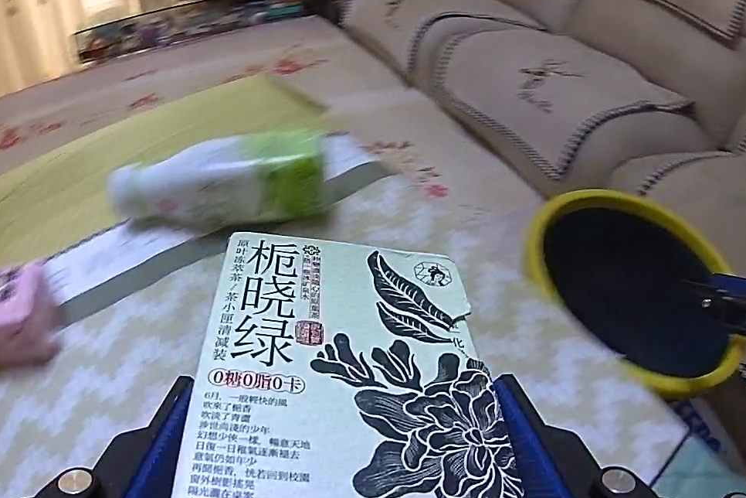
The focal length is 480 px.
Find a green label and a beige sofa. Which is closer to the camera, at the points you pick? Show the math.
Green label: pixel (289, 177), depth ≈ 29.3 cm
Beige sofa: pixel (613, 66), depth ≈ 114.9 cm
Comparison: 29.3 < 114.9
Closer to the camera: green label
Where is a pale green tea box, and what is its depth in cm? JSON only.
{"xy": [335, 431], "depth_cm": 9.0}
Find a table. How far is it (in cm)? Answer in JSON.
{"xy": [22, 428], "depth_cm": 21.2}
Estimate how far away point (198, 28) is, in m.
2.10
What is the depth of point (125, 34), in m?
2.07
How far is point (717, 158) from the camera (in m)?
0.87
